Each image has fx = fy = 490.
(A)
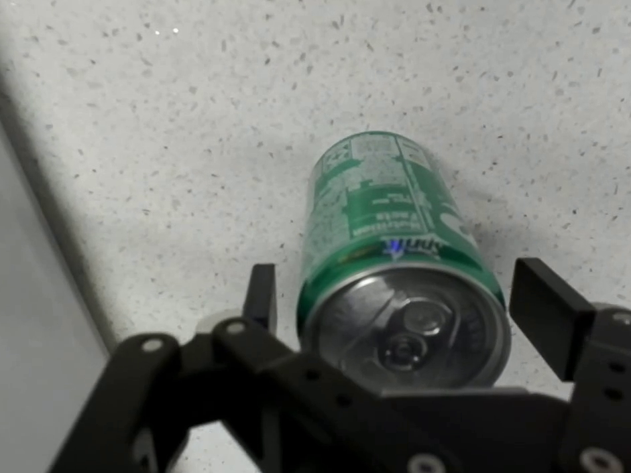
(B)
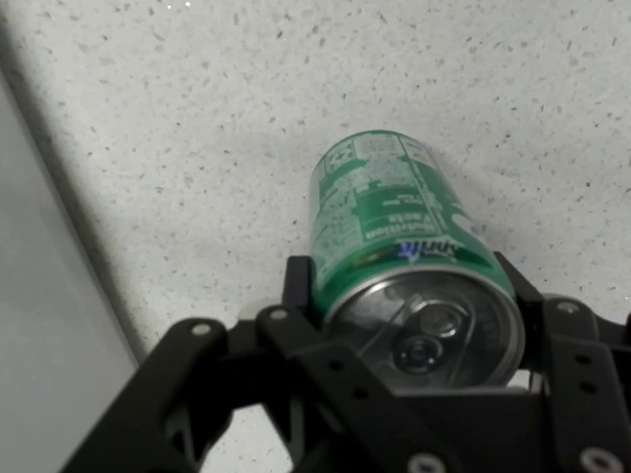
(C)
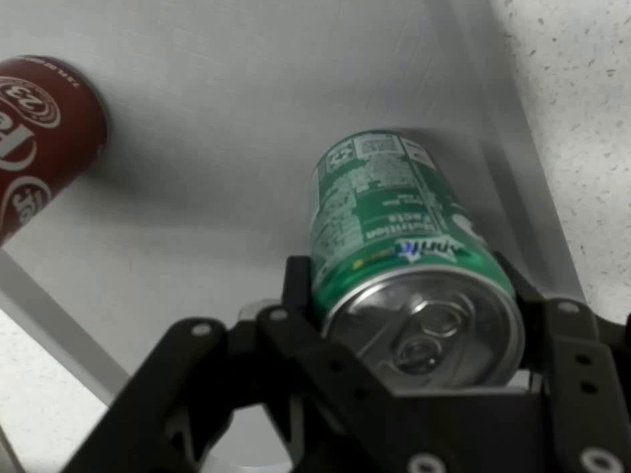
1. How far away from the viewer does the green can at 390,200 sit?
0.149 m.
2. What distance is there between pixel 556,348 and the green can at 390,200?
0.066 m.
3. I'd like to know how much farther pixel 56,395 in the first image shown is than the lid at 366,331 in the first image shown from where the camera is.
0.154 m.
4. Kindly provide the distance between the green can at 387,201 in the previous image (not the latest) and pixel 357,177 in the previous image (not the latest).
0.022 m.
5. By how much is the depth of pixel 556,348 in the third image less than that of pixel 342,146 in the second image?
0.099 m.
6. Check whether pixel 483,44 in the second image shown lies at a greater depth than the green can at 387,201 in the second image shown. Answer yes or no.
Yes.
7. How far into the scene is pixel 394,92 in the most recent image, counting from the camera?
0.215 m.
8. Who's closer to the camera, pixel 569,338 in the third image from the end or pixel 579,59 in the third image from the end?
Pixel 569,338 in the third image from the end.
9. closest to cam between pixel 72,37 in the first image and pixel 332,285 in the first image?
Pixel 332,285 in the first image.
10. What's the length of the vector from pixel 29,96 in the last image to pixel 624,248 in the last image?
0.282 m.
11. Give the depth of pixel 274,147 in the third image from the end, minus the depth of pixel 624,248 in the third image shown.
-0.042 m.
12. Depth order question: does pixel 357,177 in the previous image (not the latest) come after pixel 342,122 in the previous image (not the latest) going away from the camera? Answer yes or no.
No.
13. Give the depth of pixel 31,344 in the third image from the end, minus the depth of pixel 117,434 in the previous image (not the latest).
0.179 m.
